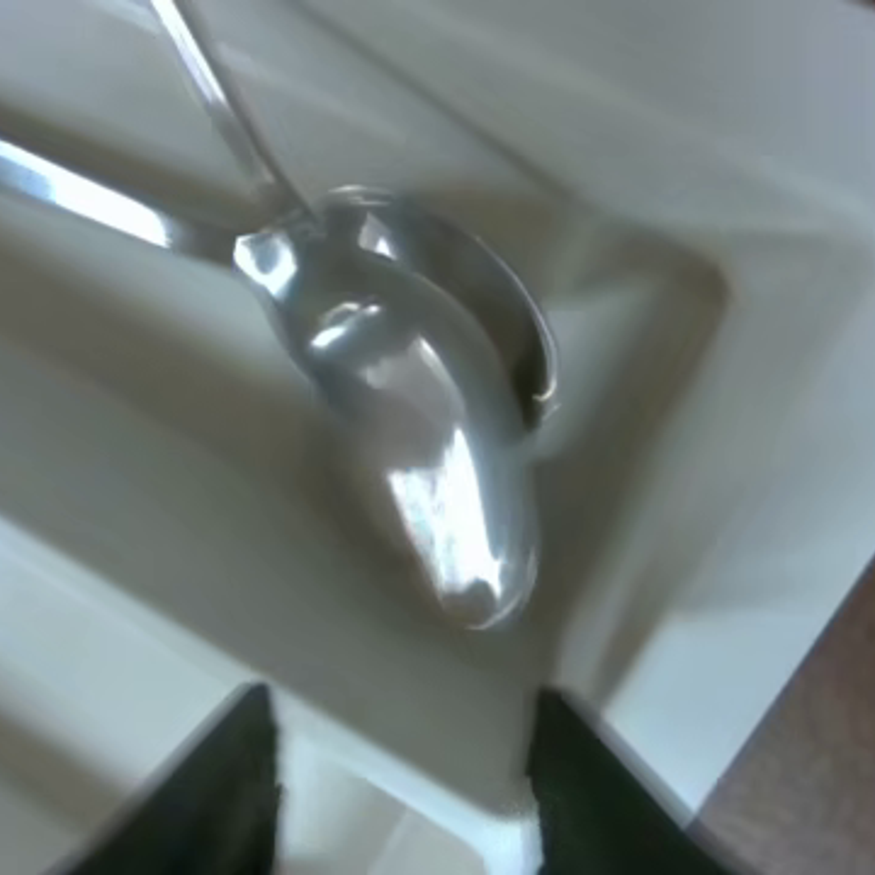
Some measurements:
### If we only count the gripper's forward direction, how far is the silver utensil seen at <375, 278> from the fingertips? I need it in centimeters.
7.5 cm

### In the image, to point at the silver utensil seen at <375, 278>, up or down for the end effector?
up

### How far do the fingertips need to slide left or right to match up with the silver utensil seen at <375, 278>? I need it in centimeters.
left: 0.5 cm

